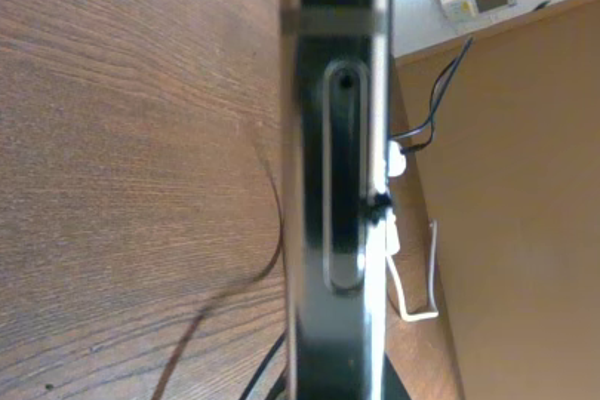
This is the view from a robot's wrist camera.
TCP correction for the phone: Left by 0.0 cm, up by 2.8 cm
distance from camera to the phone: 5.8 cm
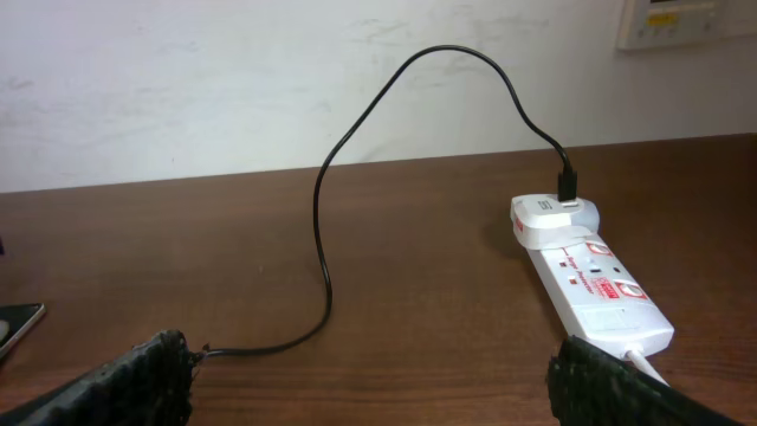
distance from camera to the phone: 37.1 cm
